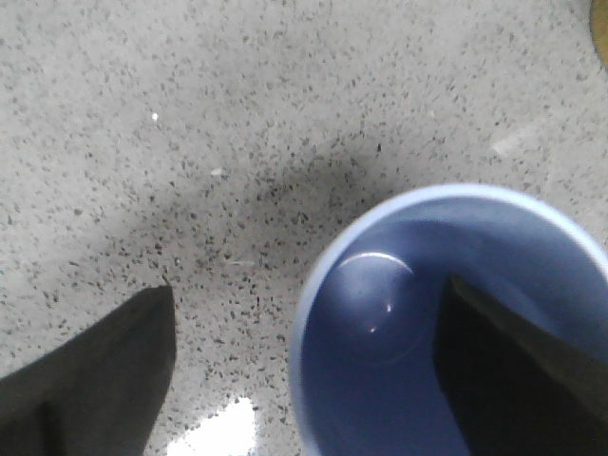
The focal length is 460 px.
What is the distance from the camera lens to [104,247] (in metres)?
0.200

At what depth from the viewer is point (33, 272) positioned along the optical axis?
197 mm

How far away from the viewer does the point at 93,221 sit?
0.658 ft

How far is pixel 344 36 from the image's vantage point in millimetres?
216

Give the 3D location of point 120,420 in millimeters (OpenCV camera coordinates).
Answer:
(-34, 39, 86)

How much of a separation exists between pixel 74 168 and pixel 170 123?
0.045 m

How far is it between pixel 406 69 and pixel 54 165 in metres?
0.161

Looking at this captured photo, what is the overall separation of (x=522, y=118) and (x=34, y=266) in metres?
0.225

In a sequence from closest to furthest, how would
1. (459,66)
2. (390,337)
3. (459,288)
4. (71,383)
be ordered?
(71,383) < (459,288) < (390,337) < (459,66)

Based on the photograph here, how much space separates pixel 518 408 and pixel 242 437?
14.6cm

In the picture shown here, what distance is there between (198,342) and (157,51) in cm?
12.9

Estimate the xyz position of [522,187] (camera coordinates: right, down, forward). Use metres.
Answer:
(0.099, -0.009, 0.214)

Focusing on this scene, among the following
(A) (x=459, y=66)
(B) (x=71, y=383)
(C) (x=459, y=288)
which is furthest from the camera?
(A) (x=459, y=66)

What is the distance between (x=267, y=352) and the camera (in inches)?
7.88

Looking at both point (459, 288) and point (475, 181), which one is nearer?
point (459, 288)

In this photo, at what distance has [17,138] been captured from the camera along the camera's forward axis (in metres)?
0.201

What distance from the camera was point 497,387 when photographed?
8.6 cm

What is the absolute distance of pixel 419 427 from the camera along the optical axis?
143 millimetres

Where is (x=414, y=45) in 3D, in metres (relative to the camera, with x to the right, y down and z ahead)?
(0.051, -0.075, 0.218)

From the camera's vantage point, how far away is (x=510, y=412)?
0.082 meters

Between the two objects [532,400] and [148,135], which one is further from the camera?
[148,135]

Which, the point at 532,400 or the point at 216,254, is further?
the point at 216,254

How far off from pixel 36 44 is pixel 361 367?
0.196 m
